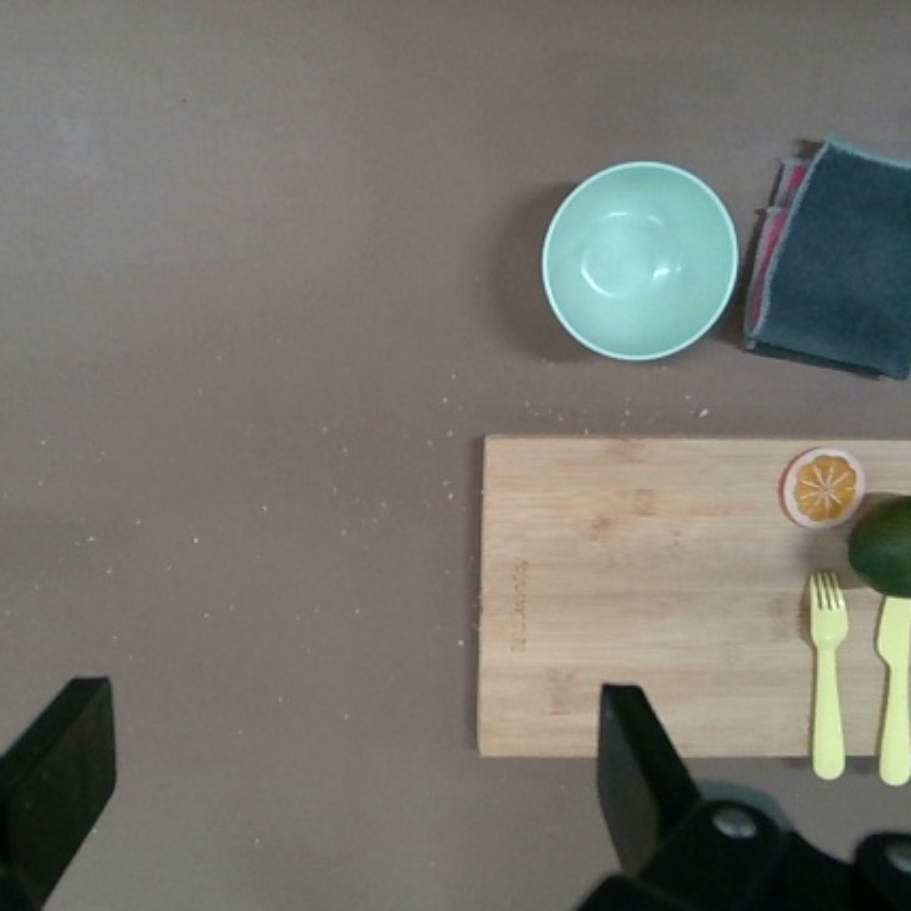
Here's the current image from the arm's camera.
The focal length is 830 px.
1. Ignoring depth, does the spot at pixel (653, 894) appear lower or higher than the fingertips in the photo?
lower
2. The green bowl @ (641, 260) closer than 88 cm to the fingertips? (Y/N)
Y
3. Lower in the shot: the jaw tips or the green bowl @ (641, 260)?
the jaw tips
